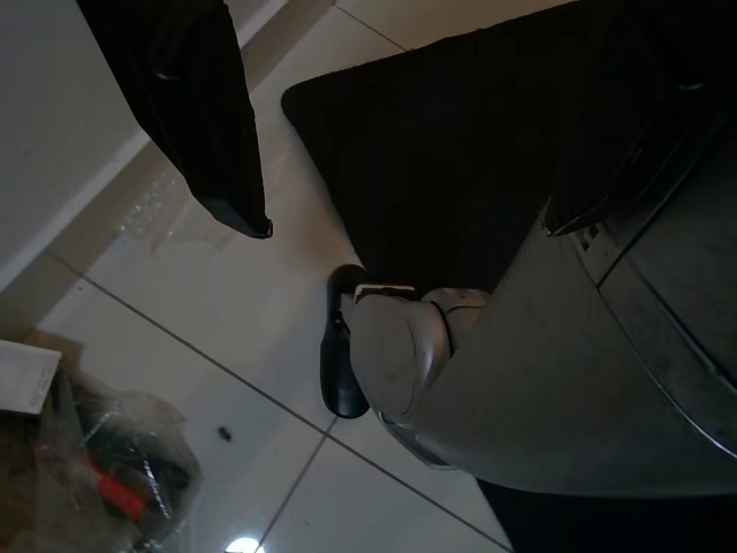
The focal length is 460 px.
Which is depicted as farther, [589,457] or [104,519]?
[104,519]

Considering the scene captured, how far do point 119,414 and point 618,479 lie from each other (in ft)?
1.760

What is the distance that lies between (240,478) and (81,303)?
0.293 meters

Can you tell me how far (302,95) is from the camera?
68.8 cm

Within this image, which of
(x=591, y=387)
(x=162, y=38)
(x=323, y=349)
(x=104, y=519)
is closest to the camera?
(x=162, y=38)

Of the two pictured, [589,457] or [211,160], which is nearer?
[211,160]

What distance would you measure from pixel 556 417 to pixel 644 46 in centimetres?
14.6

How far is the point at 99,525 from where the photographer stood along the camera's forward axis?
1.471 feet

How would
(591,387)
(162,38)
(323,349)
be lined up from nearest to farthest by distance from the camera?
(162,38)
(591,387)
(323,349)

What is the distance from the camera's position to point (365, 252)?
647 millimetres

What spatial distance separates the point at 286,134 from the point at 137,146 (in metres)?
0.205

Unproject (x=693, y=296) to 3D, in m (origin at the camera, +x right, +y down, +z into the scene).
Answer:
(0.081, 0.002, 0.112)

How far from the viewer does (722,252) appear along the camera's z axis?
100mm

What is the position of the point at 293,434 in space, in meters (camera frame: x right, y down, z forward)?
(-0.097, 0.187, 0.578)

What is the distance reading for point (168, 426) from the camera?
0.541 metres

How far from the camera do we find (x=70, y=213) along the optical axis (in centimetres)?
51.7

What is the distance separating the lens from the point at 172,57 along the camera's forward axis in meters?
0.067

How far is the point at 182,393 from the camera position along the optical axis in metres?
0.555

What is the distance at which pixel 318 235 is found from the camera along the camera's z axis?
644 millimetres

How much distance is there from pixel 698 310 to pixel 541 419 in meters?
0.088

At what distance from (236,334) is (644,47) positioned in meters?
0.574

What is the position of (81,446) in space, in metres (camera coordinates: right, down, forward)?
(-0.312, 0.172, 0.488)

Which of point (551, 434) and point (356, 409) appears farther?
point (356, 409)
